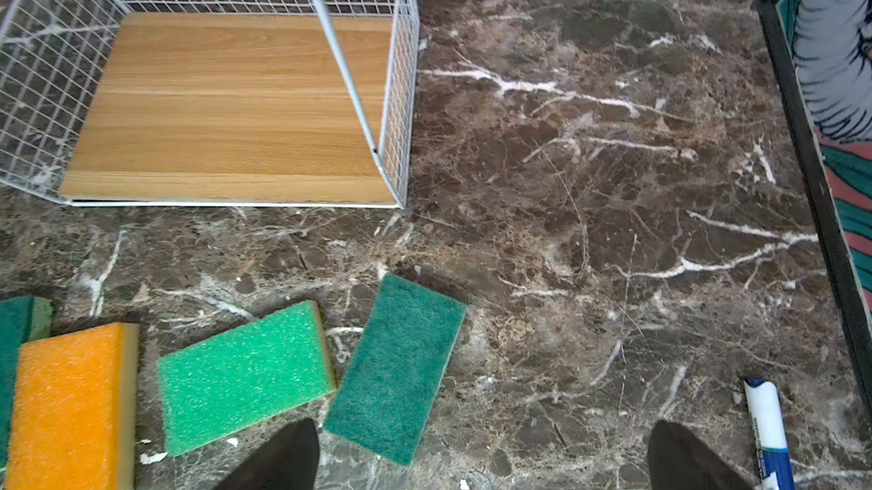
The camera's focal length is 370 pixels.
What left/right and up/down correction puts the orange sponge @ (x=69, y=457) dead ahead of the jaws?
A. right 288 millimeters, down 159 millimeters
B. left 288 millimeters, up 159 millimeters
C. left 288 millimeters, down 159 millimeters
D. right 288 millimeters, up 159 millimeters
C
Say whether the arm needs to shift left or right to align with the green sponge @ (x=392, y=380).
A. left
B. right
A
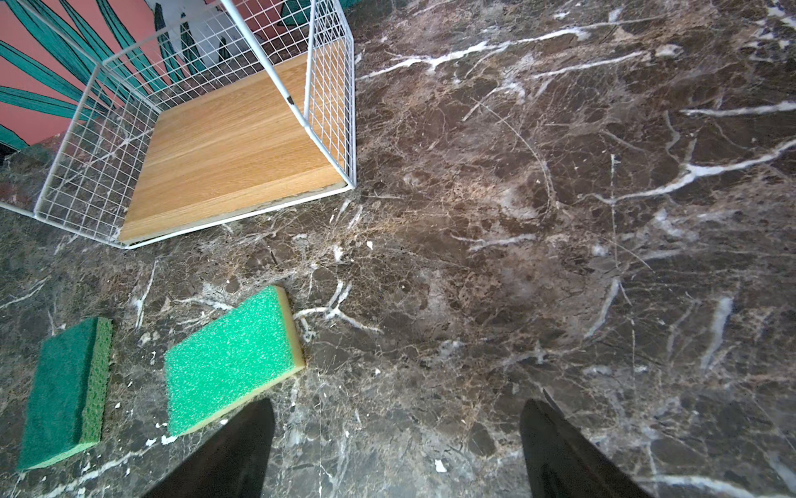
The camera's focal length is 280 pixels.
Say whether the arm needs to shift left or right to align with the green sponge @ (x=241, y=355).
A. left
B. right
A
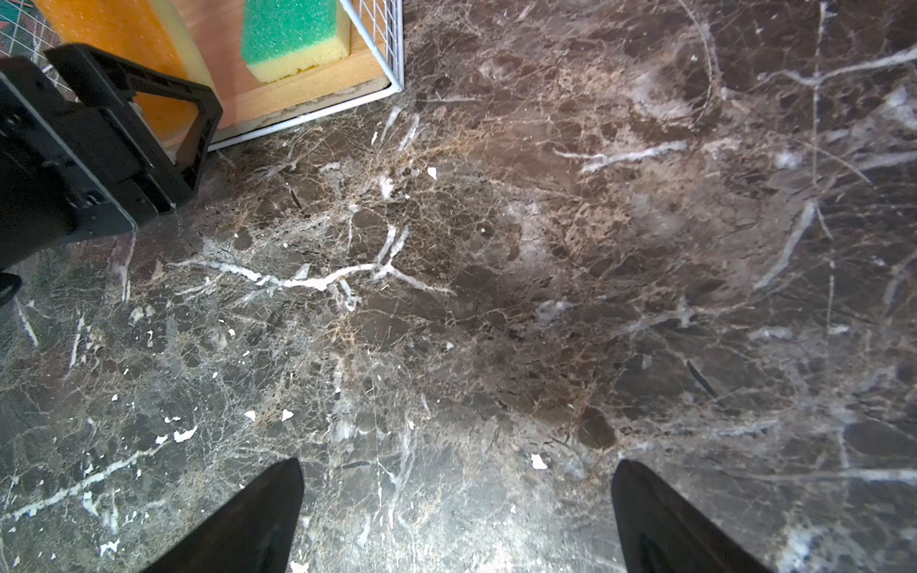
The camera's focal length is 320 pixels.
Say whether the arm needs to shift left or right to align with the sponge @ (x=294, y=32).
A. left
B. right
A
